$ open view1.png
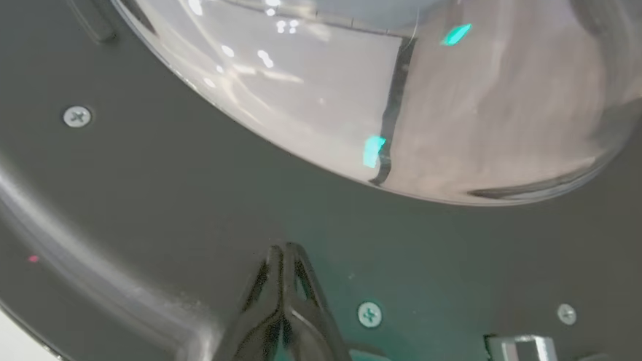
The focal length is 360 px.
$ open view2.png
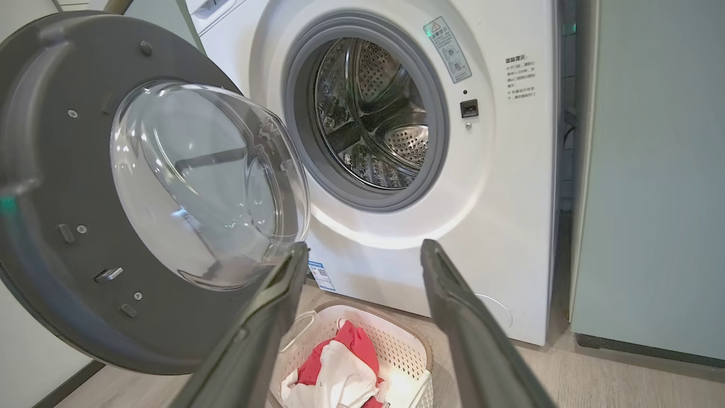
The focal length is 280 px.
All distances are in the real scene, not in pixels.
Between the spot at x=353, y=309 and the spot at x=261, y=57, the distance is 53.4 cm.
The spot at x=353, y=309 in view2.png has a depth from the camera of 58.6 cm.
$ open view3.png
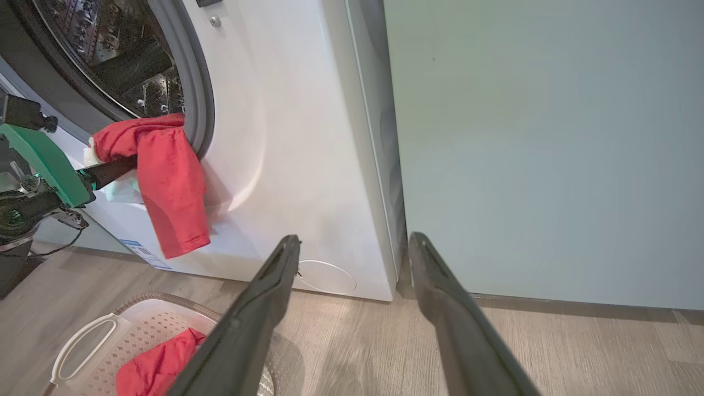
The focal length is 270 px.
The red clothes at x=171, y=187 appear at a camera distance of 32.7 cm.
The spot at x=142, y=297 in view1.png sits 8.6 cm from the camera.
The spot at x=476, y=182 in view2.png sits 42.3 cm from the camera.
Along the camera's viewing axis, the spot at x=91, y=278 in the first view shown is 8.4 cm out.
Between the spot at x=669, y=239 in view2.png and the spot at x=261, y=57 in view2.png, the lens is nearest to the spot at x=669, y=239 in view2.png.
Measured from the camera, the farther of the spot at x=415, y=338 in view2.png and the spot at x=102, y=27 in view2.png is the spot at x=415, y=338 in view2.png.
